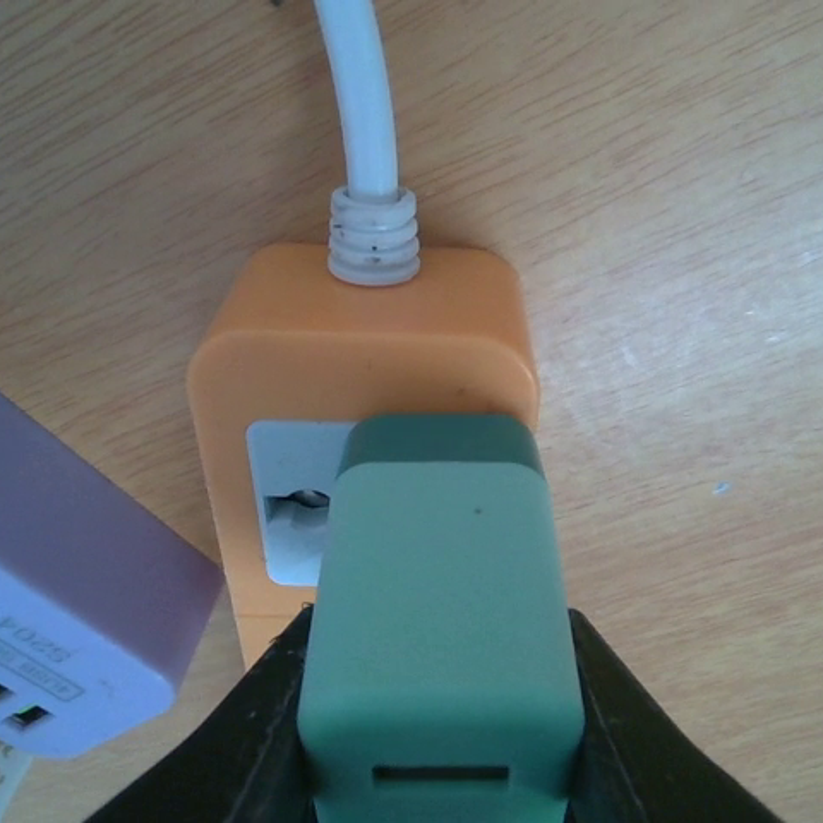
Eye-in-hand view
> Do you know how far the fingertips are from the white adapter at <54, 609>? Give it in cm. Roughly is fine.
around 7 centimeters
